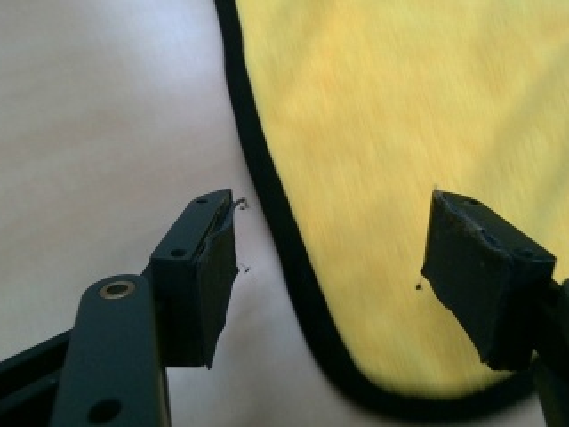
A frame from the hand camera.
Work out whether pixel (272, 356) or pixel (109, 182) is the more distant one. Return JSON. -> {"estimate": "pixel (109, 182)"}
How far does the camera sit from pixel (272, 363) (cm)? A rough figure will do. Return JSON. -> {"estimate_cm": 12}
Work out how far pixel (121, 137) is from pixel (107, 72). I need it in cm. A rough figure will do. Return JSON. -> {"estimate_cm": 4}
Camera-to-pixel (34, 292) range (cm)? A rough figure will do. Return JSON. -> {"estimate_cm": 13}
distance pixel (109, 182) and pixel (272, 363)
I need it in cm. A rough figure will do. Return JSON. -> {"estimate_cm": 9}
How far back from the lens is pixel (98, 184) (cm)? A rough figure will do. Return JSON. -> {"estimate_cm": 15}
